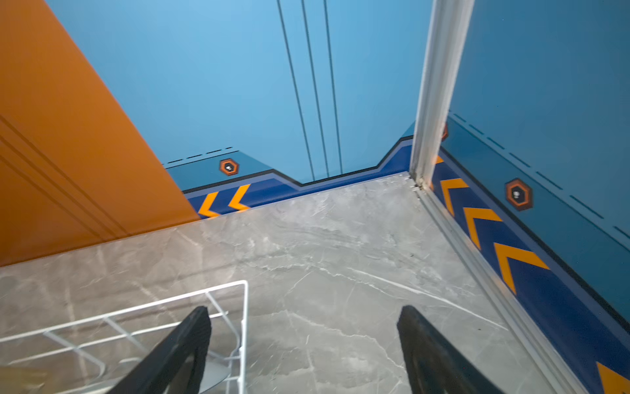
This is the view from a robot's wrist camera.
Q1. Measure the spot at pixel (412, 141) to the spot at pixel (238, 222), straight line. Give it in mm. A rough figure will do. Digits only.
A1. 461

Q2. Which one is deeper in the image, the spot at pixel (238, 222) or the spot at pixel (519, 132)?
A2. spot at pixel (238, 222)

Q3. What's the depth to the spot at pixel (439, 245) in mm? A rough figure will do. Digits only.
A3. 402

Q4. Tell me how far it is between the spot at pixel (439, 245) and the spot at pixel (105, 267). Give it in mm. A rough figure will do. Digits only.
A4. 726

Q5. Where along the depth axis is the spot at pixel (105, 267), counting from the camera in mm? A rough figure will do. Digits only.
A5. 517

